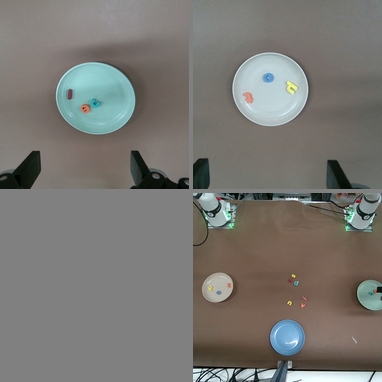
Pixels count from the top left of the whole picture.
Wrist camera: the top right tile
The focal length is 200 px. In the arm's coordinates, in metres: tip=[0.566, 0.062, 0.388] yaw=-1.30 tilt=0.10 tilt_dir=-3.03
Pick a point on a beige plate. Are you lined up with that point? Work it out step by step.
Beige plate: pixel (271, 108)
Where the gripper would land: (279, 83)
Offset right in the picture ≈ -0.024 m
Offset up in the picture ≈ -0.070 m
Picture right, in the arm's axes = (cos(yaw), sin(yaw)) = (cos(-1.30), sin(-1.30)) = (0.267, -0.964)
Picture up, in the arm's axes = (-sin(yaw), cos(yaw)) = (0.964, 0.267)
Move = offset right · picture right + offset up · picture up = -0.024 · (0.267, -0.964) + (-0.070) · (0.964, 0.267) = (-0.074, 0.004) m
New position = tip + move = (0.566, 0.062) + (-0.074, 0.004) = (0.492, 0.066) m
Distance to move = √((-0.074)² + 0.004²) = 0.074 m
Lined up (within 0.02 m)? 0.074 ≥ 0.02, so no
